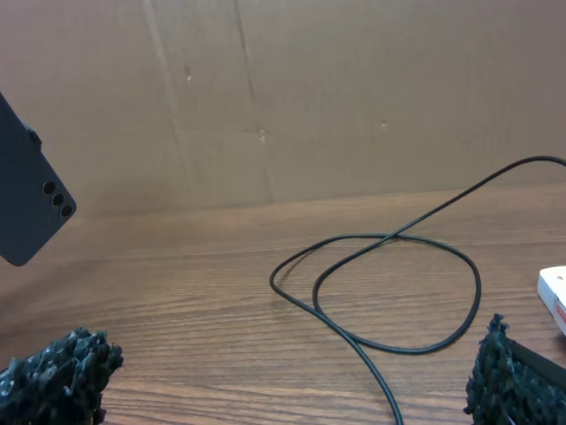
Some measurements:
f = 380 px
Weighing the spot at x=149, y=359 against the spot at x=446, y=131 for camera distance, the nearer is the spot at x=149, y=359.
The spot at x=231, y=254 sits 53 centimeters from the camera.
The camera sees the spot at x=317, y=228 at a depth of 55 centimeters.
In the real scene, the spot at x=231, y=254 and the spot at x=142, y=328 are separated by 15 centimeters, point to point.
Of the spot at x=142, y=328 and the spot at x=508, y=50, the one with the larger depth is the spot at x=508, y=50.
Relative to the camera, the spot at x=149, y=34 sits at a depth of 59 centimeters.
Measured point to point, the spot at x=149, y=34 and the spot at x=446, y=131 are 47 centimeters apart.
